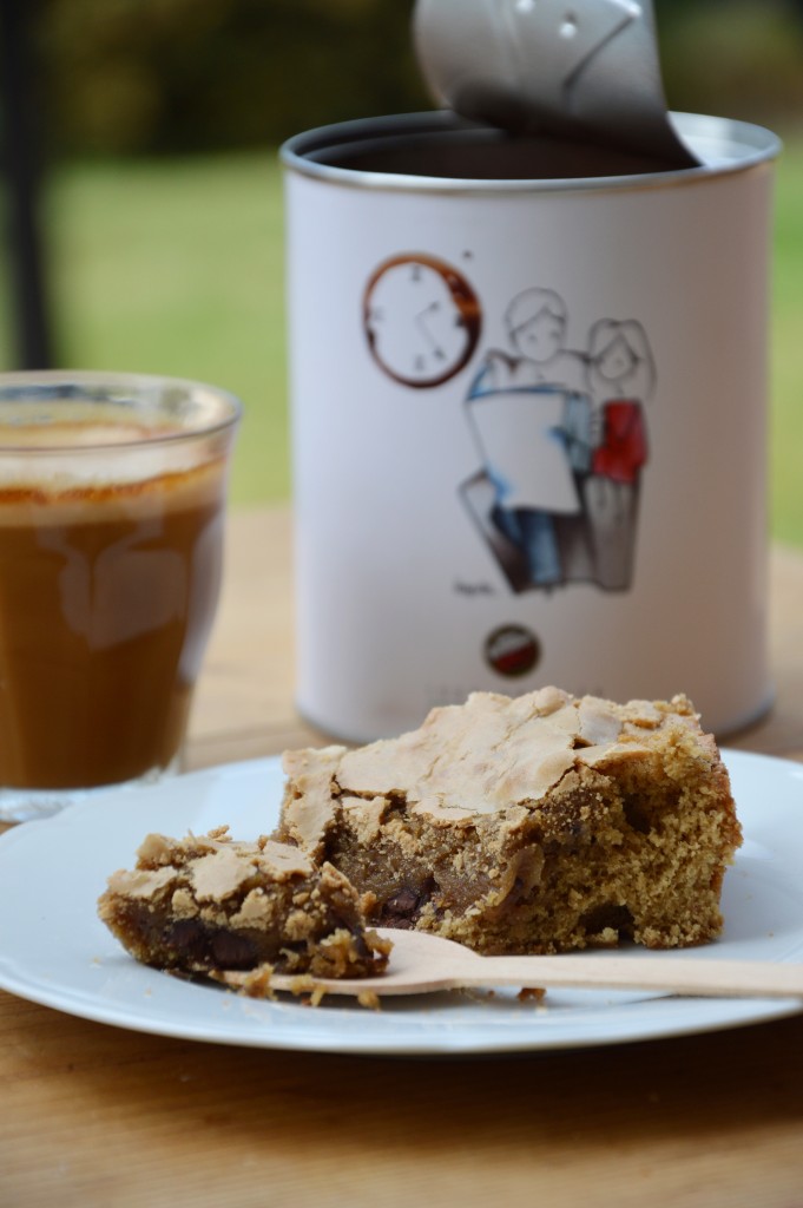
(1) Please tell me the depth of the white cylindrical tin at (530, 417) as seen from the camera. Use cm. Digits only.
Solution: 57.0
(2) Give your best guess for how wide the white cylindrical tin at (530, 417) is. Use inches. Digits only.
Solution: 4.8
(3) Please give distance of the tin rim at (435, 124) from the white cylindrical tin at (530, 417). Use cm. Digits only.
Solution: 10.0
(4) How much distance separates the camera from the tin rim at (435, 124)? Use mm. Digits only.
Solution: 633
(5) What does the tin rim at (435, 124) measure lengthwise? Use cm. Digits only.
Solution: 11.8
